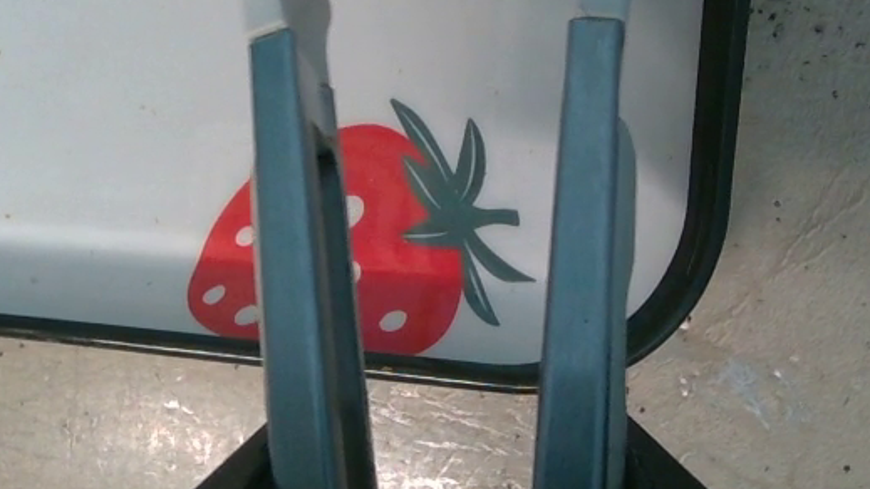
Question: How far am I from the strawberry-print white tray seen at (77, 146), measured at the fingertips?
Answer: about 13.9 cm

